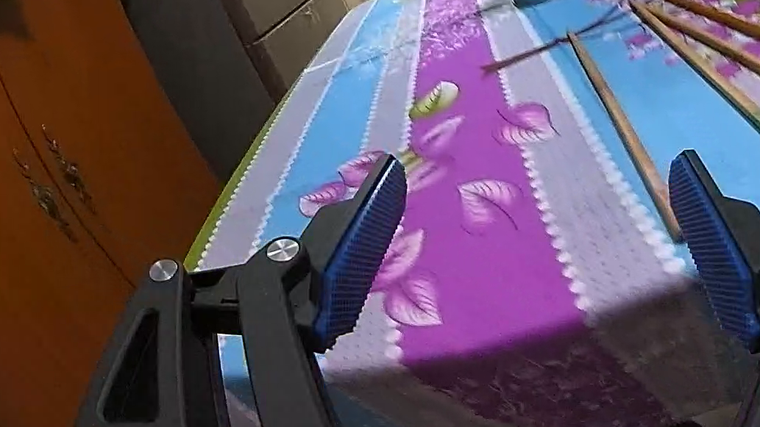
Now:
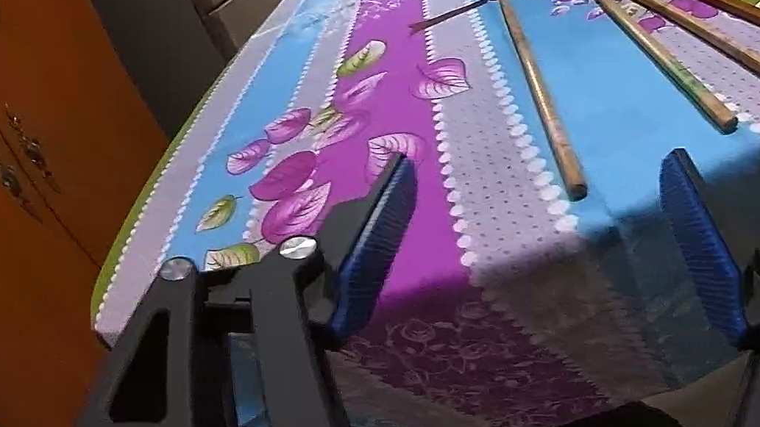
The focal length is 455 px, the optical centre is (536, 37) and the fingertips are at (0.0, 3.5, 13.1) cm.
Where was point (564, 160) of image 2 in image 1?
[665, 206]
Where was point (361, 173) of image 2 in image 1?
[456, 220]
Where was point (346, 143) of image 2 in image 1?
[433, 189]
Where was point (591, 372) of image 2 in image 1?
[665, 392]
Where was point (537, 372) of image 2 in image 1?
[618, 396]
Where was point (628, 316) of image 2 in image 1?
[711, 341]
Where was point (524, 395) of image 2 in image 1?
[599, 417]
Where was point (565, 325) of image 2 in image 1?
[656, 353]
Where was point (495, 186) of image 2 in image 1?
[598, 232]
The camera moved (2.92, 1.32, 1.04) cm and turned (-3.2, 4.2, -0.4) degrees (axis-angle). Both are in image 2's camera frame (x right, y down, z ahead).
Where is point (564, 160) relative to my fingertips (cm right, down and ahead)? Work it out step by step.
Same point in image 1: (665, 206)
Lens distortion: too large to triangulate
Depth by eye ≈ 17.0 cm
Right of the camera ≈ 1.1 cm
Down from the camera ≈ 4.8 cm
Offset = (right, down, depth) - fingertips = (1.1, 4.8, 17.0) - (0.0, 3.5, 13.1) = (1.1, 1.3, 3.9) cm
Would closing now pinch that exact spot? no
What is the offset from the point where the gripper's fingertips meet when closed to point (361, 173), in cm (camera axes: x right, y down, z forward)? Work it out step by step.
Same point in image 1: (456, 220)
Lens distortion: too large to triangulate
Depth by eye ≈ 20.7 cm
Right of the camera ≈ -8.7 cm
Down from the camera ≈ 6.8 cm
Offset = (right, down, depth) - fingertips = (-8.7, 6.8, 20.7) - (0.0, 3.5, 13.1) = (-8.7, 3.3, 7.6) cm
Would closing now pinch that exact spot? no
